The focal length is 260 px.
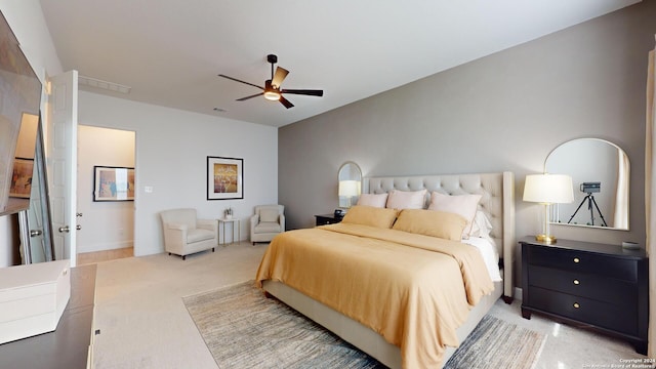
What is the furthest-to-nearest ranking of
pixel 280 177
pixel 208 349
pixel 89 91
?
pixel 280 177 → pixel 89 91 → pixel 208 349

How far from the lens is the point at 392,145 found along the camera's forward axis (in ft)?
14.3

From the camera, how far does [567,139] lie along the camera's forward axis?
108 inches

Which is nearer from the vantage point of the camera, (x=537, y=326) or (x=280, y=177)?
(x=537, y=326)

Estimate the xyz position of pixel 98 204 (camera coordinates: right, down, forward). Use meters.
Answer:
(-4.81, 0.42, 5.52)

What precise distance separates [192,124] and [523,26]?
566 cm

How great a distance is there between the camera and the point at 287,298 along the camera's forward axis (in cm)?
278

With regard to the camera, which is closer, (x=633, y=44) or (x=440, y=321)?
(x=440, y=321)

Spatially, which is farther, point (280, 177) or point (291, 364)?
point (280, 177)

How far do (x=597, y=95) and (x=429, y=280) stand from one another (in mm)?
2587

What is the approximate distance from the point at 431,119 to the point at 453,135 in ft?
1.39

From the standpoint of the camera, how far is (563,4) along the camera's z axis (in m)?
2.38

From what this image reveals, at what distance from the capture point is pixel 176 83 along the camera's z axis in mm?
4039

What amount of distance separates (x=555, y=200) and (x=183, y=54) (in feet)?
14.2

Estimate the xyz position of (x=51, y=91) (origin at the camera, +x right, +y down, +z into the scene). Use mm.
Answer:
(-2643, -888, 2520)

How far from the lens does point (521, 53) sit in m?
3.03

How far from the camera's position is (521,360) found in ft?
6.61

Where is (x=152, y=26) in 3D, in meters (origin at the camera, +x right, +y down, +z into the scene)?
(-1.75, -1.58, 2.62)

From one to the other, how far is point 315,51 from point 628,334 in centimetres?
391

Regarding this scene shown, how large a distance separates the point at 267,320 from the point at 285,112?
4.09m

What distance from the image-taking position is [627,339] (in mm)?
2123

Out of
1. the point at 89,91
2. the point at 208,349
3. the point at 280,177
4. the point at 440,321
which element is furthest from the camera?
the point at 280,177

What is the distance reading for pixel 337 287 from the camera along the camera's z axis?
86.1 inches
